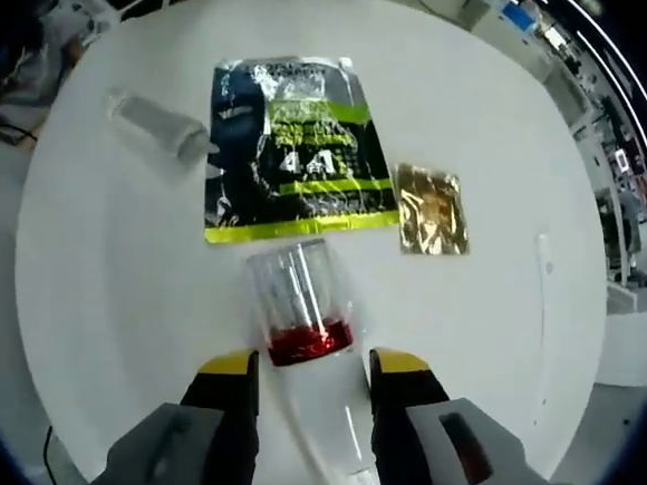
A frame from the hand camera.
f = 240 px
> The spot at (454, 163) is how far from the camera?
approximately 7 in
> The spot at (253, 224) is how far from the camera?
approximately 5 in
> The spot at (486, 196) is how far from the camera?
approximately 7 in
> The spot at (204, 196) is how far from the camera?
approximately 5 in
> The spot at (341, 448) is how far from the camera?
approximately 5 in
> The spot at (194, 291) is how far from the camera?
approximately 5 in
